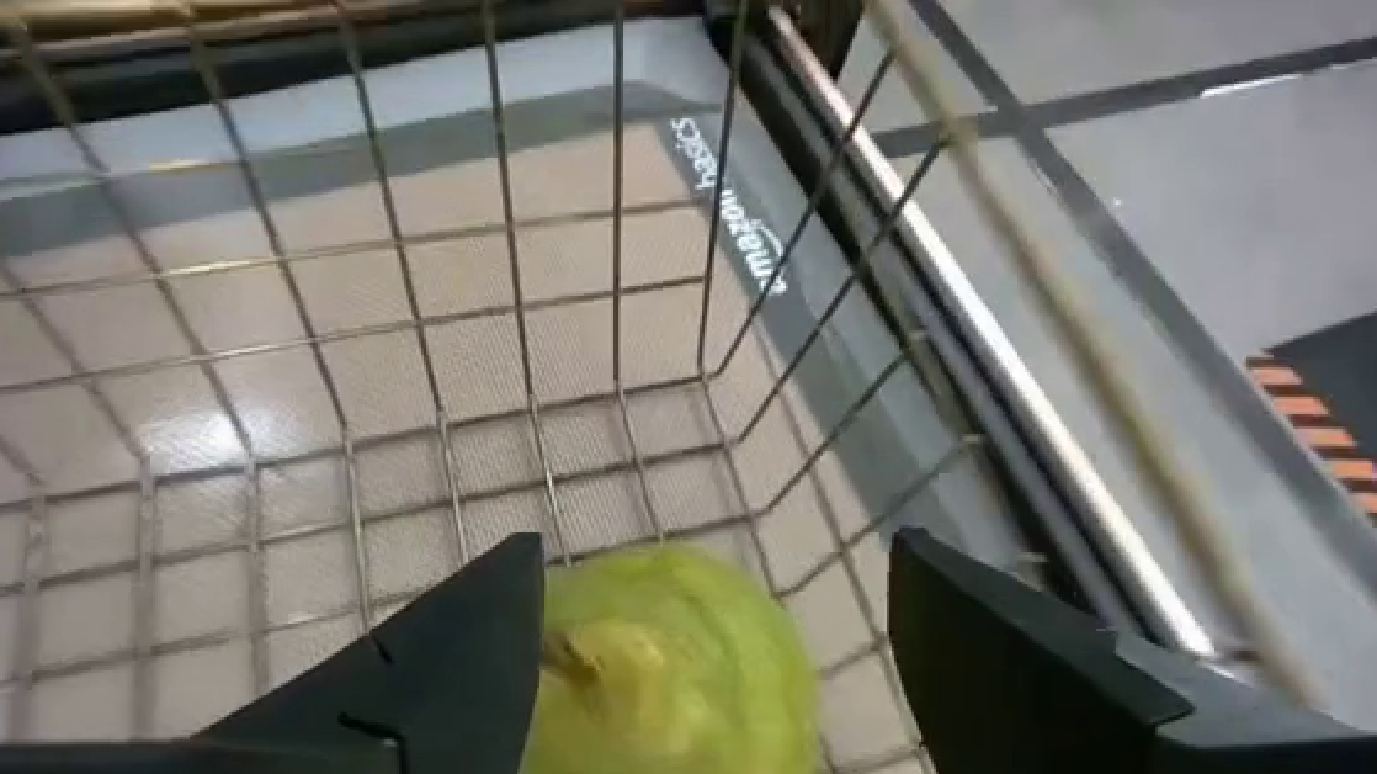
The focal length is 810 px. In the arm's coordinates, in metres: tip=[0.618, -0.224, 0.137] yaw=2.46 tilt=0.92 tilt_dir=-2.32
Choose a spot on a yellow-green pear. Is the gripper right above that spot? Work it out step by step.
Yellow-green pear: at (661, 716)
Where the gripper would land: (691, 674)
Error right in the image ≈ -0.006 m
Error up in the image ≈ -0.007 m
Image right, in the arm's axes = (cos(yaw), sin(yaw)) = (cos(2.46), sin(2.46)) = (-0.777, 0.630)
Image up, in the arm's axes = (-sin(yaw), cos(yaw)) = (-0.630, -0.777)
Move = error right × image right + error up × image up = -0.006 × (-0.777, 0.630) + (-0.007) × (-0.630, -0.777) = (0.009, 0.002) m
Target = tip + move = (0.618, -0.224) + (0.009, 0.002) = (0.627, -0.222) m
Distance to move = √(0.009² + 0.002²) = 0.009 m
Lined up (within 0.02 m)? 0.009 < 0.02, so yes
